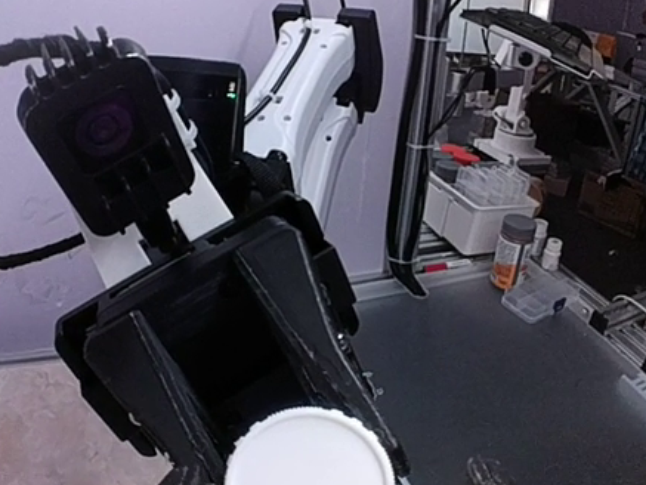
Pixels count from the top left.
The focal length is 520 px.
How far is point (24,445) from where the picture was taken in millimetres? Digits only.
449
Depth estimate for point (111,68), please. Answer in millimetres. Digits only.
112
Camera-wise, point (391,191) or point (130,456), which is closer?
point (130,456)
how much further back is point (419,283) compared to point (43,352)
Answer in millimetres. Digits only.
139
What's the distance from my viewpoint to point (599,235) in millimetres? Digits only.
2728
Estimate the real-world distance between point (43,352) and point (111,68). Answer in millimetres. Digits only.
636
